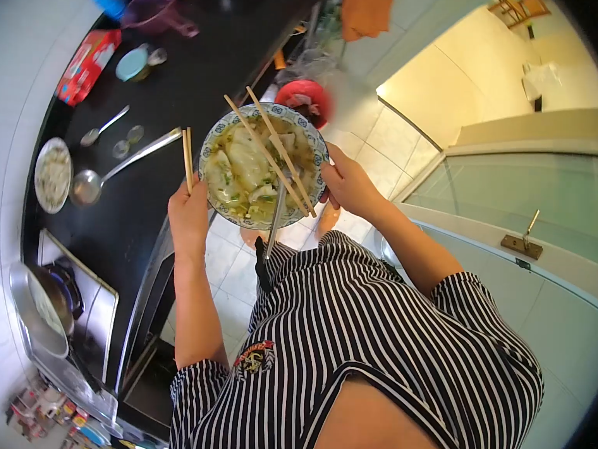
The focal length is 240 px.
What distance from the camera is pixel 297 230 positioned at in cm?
133.4

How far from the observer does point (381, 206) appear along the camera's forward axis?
335 mm

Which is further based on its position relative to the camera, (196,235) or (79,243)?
(79,243)

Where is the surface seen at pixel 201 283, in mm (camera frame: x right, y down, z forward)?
(-135, 83, 307)

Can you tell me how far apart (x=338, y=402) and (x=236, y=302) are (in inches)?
51.26

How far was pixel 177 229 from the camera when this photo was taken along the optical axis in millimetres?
299

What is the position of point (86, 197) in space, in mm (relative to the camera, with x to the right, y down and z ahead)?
(-509, -69, 400)

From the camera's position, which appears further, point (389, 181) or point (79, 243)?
point (389, 181)

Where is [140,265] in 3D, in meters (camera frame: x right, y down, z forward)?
(-0.398, 0.102, 0.496)

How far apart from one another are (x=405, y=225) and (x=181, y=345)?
0.386m

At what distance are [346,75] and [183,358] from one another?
1.264 meters

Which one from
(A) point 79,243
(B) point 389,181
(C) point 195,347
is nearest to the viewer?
(C) point 195,347

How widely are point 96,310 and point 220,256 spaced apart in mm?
826

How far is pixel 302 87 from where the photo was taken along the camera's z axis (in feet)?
3.255

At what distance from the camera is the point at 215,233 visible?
4.202 feet

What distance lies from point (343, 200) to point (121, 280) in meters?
0.591

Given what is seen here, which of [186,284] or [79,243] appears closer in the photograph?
[186,284]

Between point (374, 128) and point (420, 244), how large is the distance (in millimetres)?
1111

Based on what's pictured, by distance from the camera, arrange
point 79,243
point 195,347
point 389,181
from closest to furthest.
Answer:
point 195,347, point 79,243, point 389,181

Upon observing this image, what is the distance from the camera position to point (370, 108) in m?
1.205

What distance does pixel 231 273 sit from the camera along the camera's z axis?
4.339 feet

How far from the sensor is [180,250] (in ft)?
0.963

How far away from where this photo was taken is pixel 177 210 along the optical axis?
0.300 meters
